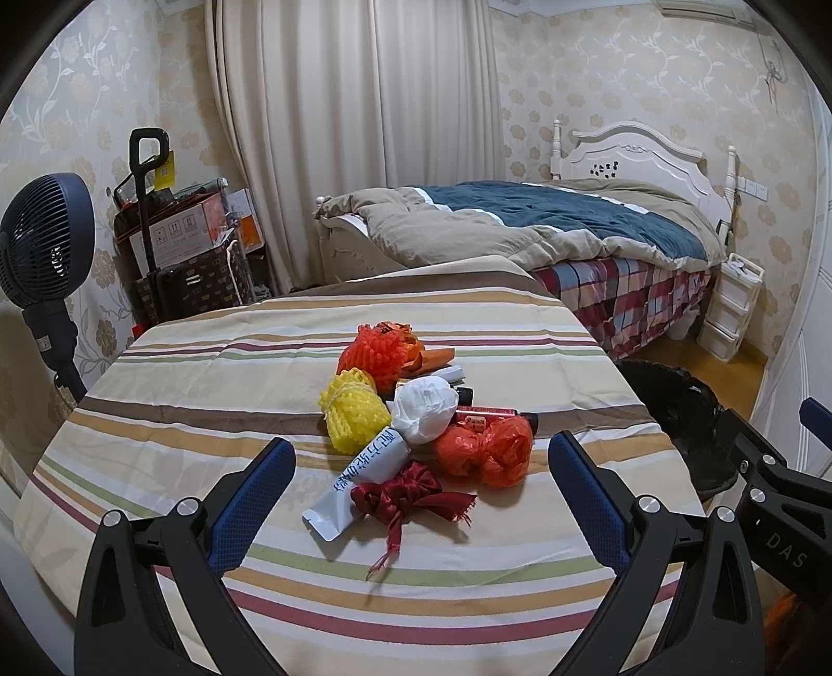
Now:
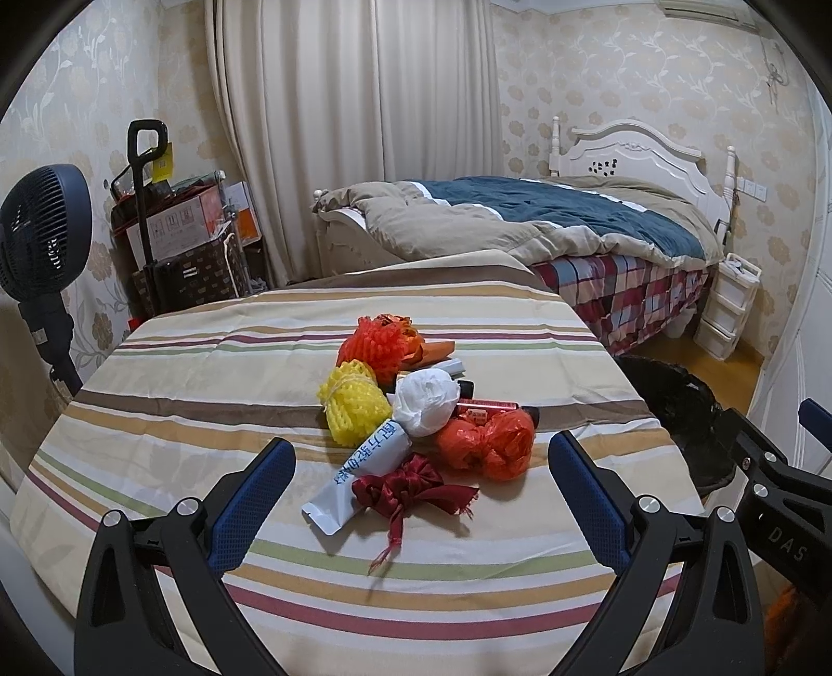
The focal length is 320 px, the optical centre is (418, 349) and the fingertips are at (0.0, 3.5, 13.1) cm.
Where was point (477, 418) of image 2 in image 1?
[476, 425]
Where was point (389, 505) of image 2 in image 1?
[388, 512]
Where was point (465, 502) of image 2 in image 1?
[462, 509]
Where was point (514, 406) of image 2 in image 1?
[513, 413]
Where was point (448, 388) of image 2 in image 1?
[446, 396]
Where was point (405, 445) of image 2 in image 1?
[404, 452]
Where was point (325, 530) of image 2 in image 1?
[324, 536]
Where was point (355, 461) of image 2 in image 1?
[355, 468]
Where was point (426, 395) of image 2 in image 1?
[424, 403]
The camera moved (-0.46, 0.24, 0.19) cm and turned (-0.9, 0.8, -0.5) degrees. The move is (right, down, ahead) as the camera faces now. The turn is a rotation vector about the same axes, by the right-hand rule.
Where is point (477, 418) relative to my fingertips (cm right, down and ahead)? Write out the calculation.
In image 1: (476, 425)
Lens distortion: small
Without the rotation = (476, 425) rotated by (0.9, -0.8, 0.5) degrees = (471, 420)
Disparity in x = 471 - 477 = -6 px, too small to triangulate
Estimated depth: about 24.4 cm
Right of the camera: about 4.6 cm
Down from the camera: about 5.4 cm
From the fingertips = (right, down, depth) - fingertips = (4.6, 5.4, 24.4) - (0.0, 3.5, 13.1) = (4.6, 1.9, 11.3) cm
Between the fingers? no
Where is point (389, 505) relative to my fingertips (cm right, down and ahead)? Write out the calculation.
In image 1: (388, 512)
Lens distortion: small
Without the rotation = (388, 512) rotated by (0.9, -0.8, 0.5) degrees = (382, 506)
Disparity in x = 382 - 389 = -7 px, too small to triangulate
Estimated depth: about 18.6 cm
Right of the camera: about -1.8 cm
Down from the camera: about 9.9 cm
From the fingertips = (right, down, depth) - fingertips = (-1.8, 9.9, 18.6) - (0.0, 3.5, 13.1) = (-1.8, 6.4, 5.5) cm
Between the fingers? no
